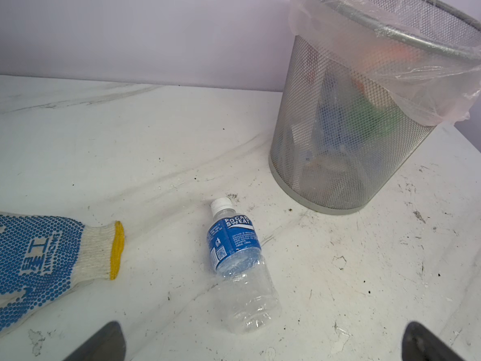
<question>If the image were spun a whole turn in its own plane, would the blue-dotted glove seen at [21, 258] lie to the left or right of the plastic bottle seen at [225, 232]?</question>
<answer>left</answer>
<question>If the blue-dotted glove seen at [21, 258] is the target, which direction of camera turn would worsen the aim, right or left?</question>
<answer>right</answer>
